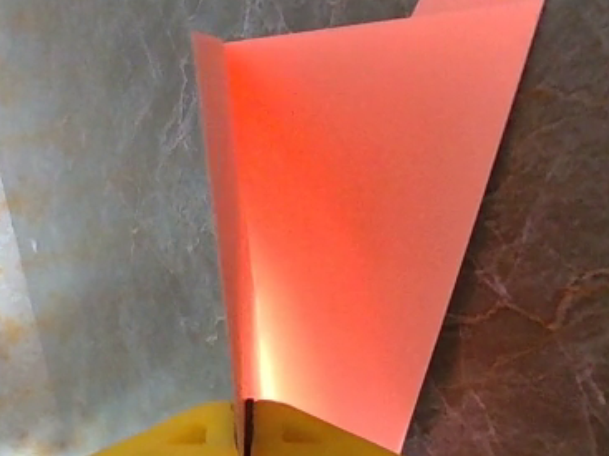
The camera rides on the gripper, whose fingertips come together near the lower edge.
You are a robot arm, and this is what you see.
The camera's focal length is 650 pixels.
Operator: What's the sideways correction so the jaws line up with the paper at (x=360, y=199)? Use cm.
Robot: Roughly 1.9 centimetres to the right for the paper at (x=360, y=199).
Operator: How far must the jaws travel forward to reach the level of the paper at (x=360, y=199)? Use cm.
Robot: That'd be 3.6 centimetres.
